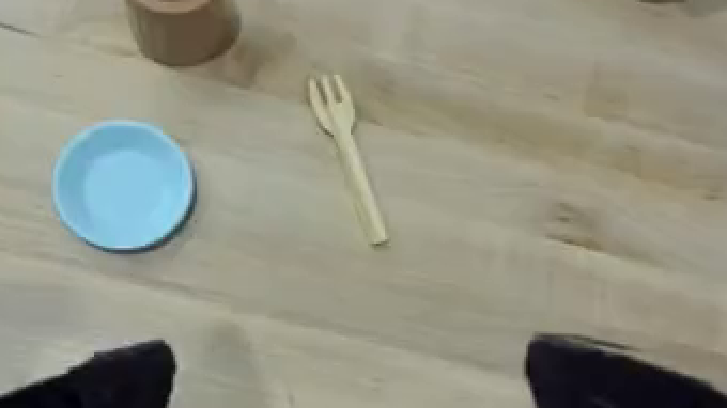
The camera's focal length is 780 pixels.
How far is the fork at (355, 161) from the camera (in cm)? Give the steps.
Physical size ≈ 11.2 cm
Endpoints: (319, 76), (388, 237)
Size in pixels = √((388 − 319)² + (237 − 76)²) = 175 px
Distance = focal length × physical size / size in pixels = 780 × 11.2 / 175 = 49.9 cm
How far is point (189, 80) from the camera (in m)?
0.481
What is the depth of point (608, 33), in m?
0.529
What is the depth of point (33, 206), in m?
0.452
